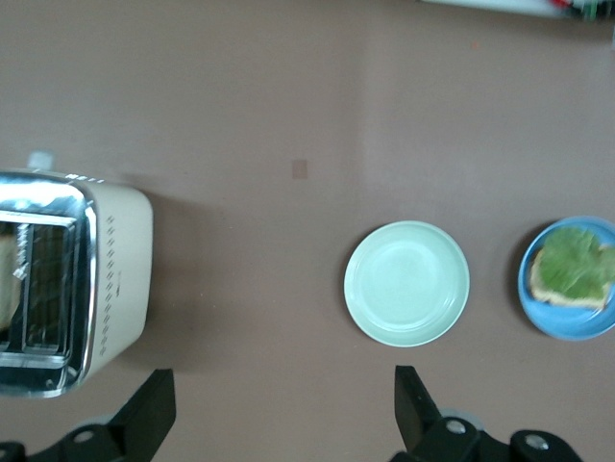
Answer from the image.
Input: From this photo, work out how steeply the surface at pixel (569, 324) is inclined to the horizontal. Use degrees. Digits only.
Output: 17
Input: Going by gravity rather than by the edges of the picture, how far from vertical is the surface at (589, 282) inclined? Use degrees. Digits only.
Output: 83
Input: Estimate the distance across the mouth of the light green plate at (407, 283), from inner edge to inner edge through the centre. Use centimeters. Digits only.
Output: 18
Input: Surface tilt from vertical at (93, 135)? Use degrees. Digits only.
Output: 90
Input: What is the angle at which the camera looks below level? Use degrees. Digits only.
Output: 87
